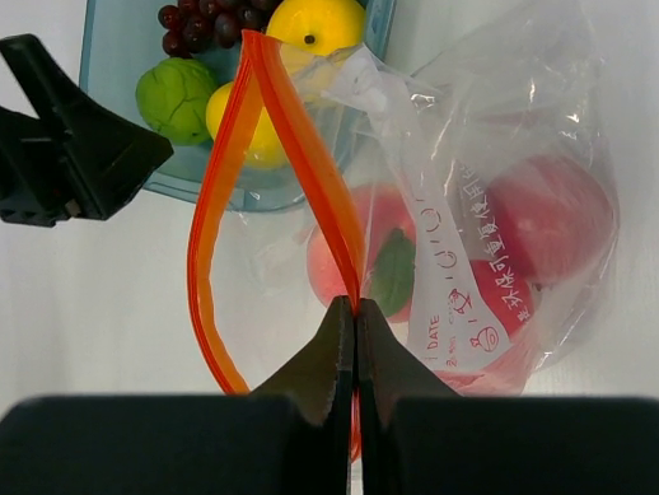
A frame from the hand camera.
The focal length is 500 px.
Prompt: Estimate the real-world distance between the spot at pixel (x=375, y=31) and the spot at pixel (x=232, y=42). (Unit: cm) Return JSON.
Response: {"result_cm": 14.6}

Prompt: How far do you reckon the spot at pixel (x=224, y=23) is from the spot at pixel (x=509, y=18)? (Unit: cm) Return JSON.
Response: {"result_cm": 21.3}

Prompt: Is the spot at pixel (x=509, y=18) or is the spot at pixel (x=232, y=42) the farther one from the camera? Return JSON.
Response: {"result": "spot at pixel (x=232, y=42)"}

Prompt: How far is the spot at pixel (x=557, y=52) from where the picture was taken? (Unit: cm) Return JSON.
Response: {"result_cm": 33.4}

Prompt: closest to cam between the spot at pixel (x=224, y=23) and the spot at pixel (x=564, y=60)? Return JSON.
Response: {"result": "spot at pixel (x=564, y=60)"}

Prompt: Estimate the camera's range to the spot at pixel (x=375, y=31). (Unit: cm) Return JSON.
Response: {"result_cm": 30.8}

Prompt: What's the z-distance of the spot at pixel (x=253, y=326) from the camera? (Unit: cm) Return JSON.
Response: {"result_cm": 44.8}

